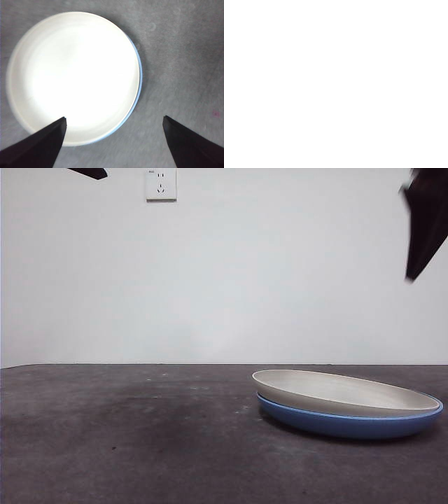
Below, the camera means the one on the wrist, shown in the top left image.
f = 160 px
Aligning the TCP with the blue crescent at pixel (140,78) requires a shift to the right.
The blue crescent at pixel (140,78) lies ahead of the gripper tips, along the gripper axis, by 5 inches.
